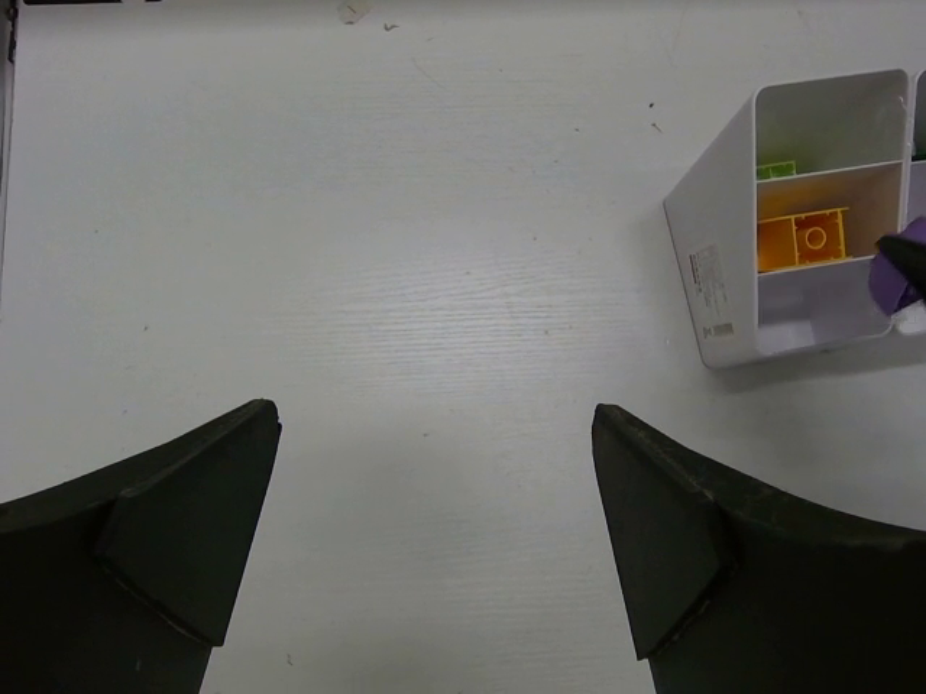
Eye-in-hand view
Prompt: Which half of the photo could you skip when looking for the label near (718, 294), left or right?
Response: Left.

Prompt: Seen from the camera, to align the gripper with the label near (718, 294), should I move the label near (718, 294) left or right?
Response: Left.

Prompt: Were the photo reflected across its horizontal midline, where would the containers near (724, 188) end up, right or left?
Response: Right.

